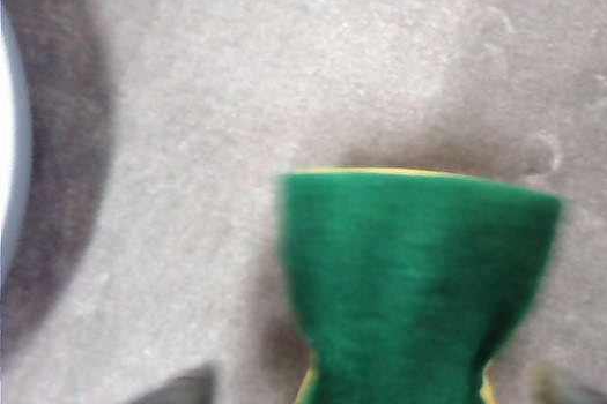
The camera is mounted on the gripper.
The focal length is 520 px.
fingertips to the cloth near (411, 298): 0.028m
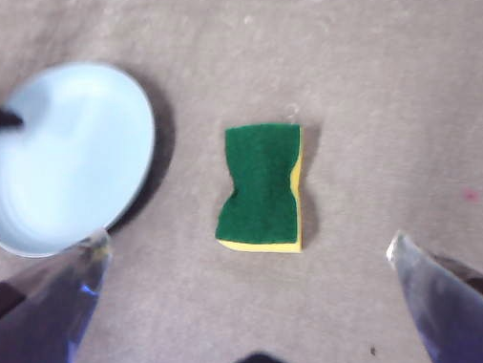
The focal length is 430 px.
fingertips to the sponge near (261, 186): 0.209m
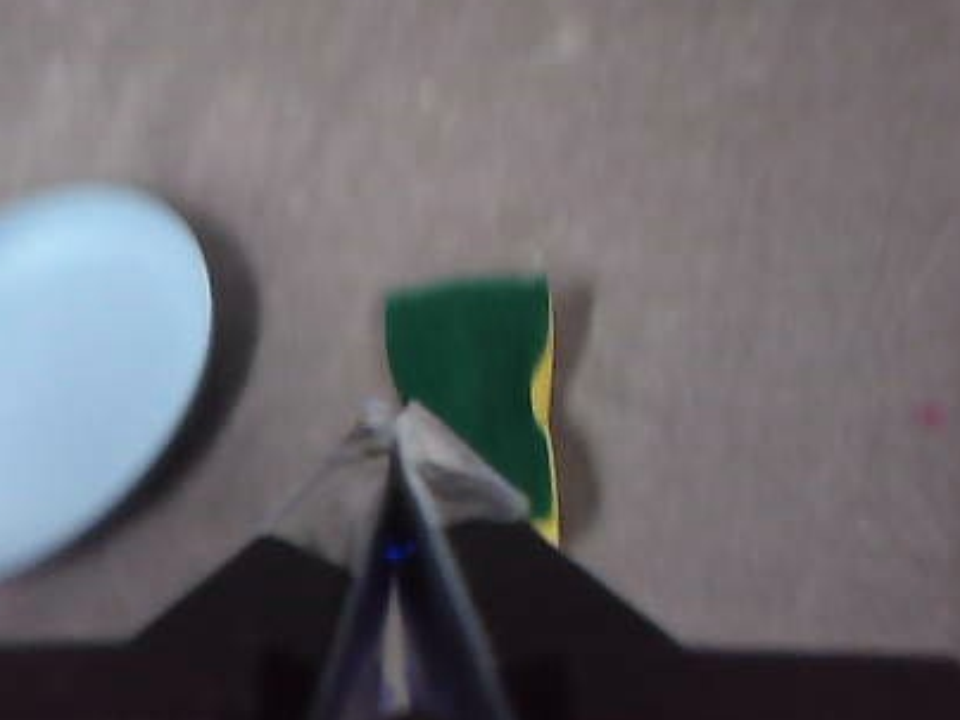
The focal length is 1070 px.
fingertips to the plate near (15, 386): 0.416m
